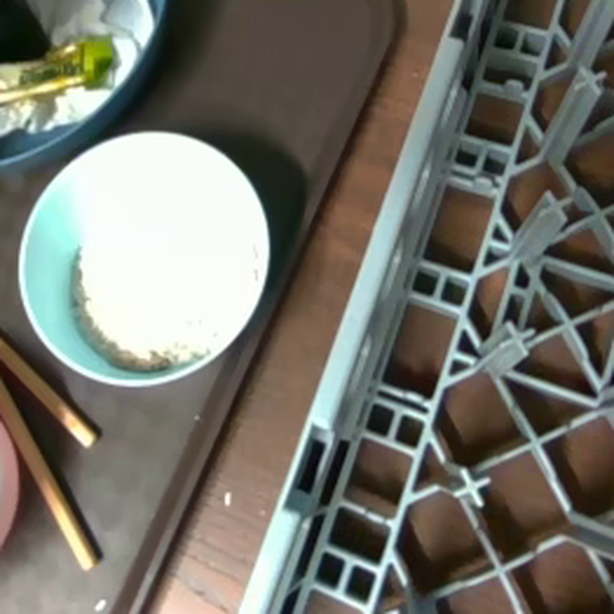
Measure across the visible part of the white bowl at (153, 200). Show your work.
Actual size: about 11.9 cm
Edges: (144, 134), (144, 385)
Size in the image = 385 - 134 = 251 px
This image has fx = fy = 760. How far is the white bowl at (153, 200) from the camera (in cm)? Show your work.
Depth = focal length * actual size / size in the image = 760 * 11.9 / 251 = 36.0 cm
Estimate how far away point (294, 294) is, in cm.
38.1
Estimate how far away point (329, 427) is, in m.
0.267
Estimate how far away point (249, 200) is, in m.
0.356
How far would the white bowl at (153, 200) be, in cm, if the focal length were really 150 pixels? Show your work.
Depth = focal length * actual size / size in the image = 150 * 11.9 / 251 = 7.1 cm
